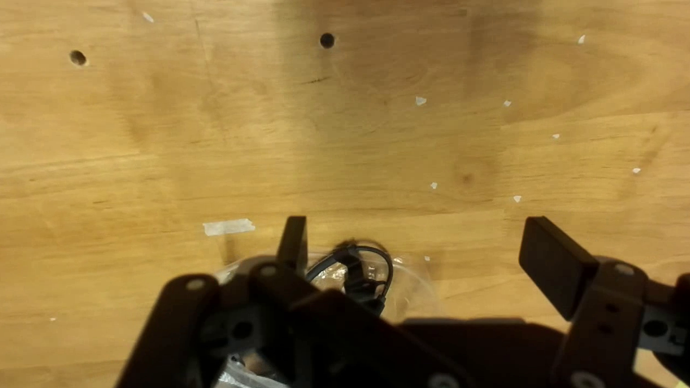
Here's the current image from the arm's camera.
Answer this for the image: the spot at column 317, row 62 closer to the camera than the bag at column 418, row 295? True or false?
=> true
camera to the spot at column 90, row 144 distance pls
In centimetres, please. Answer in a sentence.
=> The spot at column 90, row 144 is at a depth of 29.4 centimetres.
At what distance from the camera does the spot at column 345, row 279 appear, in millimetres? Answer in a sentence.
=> The depth of the spot at column 345, row 279 is 357 millimetres.
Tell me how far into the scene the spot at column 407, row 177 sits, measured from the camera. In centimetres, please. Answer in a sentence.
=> The camera is separated from the spot at column 407, row 177 by 31.8 centimetres.
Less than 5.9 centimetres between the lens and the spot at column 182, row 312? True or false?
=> false
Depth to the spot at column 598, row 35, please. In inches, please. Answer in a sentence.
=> The spot at column 598, row 35 appears at a camera distance of 10.5 inches.
